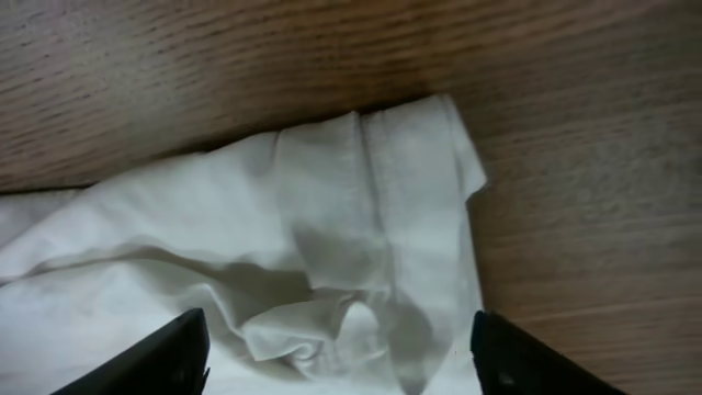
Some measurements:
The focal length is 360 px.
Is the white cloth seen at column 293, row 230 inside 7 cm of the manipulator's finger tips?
Yes.
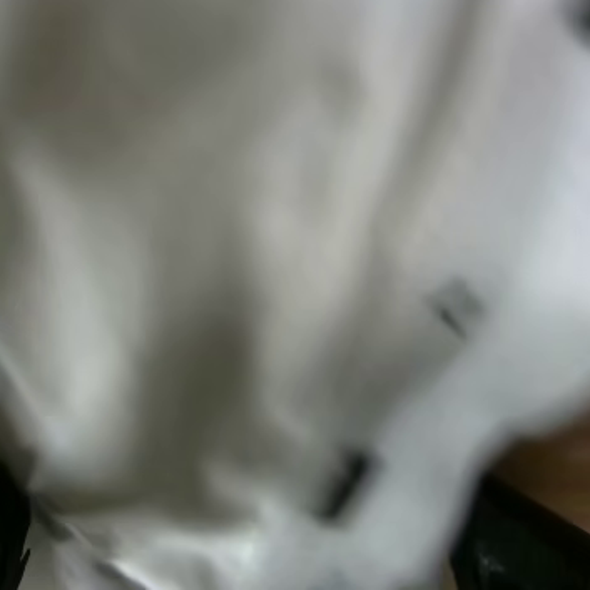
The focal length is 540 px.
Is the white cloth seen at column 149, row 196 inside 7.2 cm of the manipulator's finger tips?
Yes.
